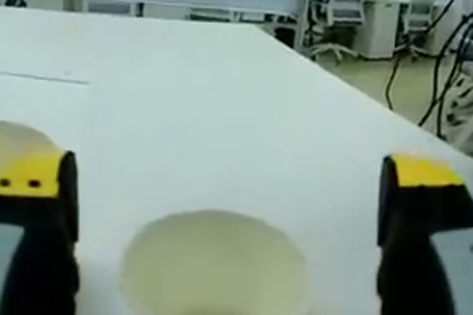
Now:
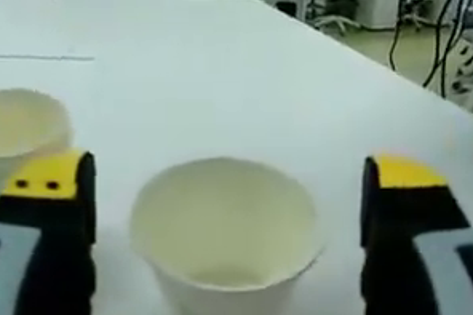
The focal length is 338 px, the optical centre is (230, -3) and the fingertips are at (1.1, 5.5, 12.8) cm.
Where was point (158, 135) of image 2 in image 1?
[150, 168]
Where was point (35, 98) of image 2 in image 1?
[26, 131]
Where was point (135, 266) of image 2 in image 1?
[123, 307]
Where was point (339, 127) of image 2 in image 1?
[333, 167]
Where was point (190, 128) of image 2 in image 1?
[182, 163]
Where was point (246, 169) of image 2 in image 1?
[235, 221]
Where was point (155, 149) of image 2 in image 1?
[146, 183]
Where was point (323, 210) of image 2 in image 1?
[313, 265]
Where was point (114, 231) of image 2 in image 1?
[104, 269]
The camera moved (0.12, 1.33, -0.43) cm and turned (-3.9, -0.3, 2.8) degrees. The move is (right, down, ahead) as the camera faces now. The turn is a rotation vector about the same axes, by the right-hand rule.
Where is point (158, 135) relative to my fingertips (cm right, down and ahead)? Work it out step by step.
Same point in image 1: (150, 168)
Lens distortion: too large to triangulate
Depth by eye ≈ 29.4 cm
Right of the camera ≈ -6.7 cm
Down from the camera ≈ 13.0 cm
Offset = (right, down, depth) - fingertips = (-6.7, 13.0, 29.4) - (1.1, 5.5, 12.8) = (-7.8, 7.5, 16.6) cm
Between the fingers? no
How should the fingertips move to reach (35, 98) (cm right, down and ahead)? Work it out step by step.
Same point in image 1: (26, 131)
Lens distortion: too large to triangulate
Depth by eye ≈ 15.8 cm
Right of the camera ≈ -10.8 cm
Down from the camera ≈ 5.6 cm
Offset = (right, down, depth) - fingertips = (-10.8, 5.6, 15.8) - (1.1, 5.5, 12.8) = (-11.9, 0.1, 3.0) cm
Between the fingers? no
